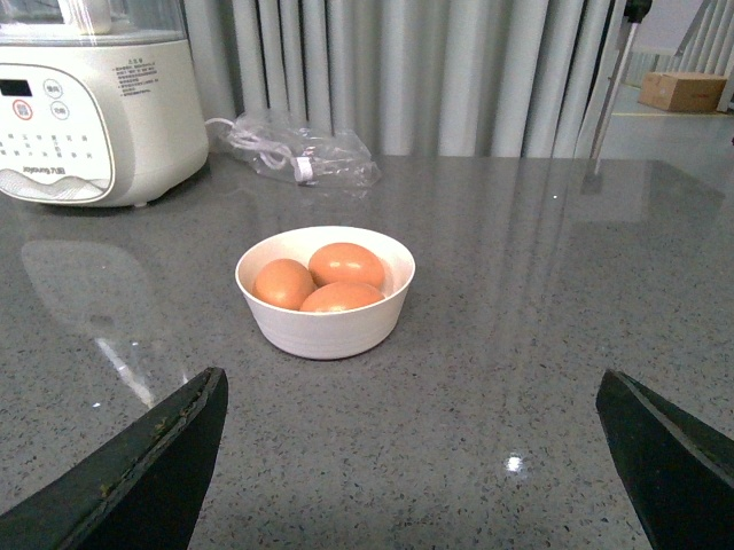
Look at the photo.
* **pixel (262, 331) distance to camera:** 0.299 metres
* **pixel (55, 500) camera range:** 0.062 metres
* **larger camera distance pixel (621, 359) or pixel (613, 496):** Pixel (621, 359)
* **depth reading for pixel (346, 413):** 0.254 metres
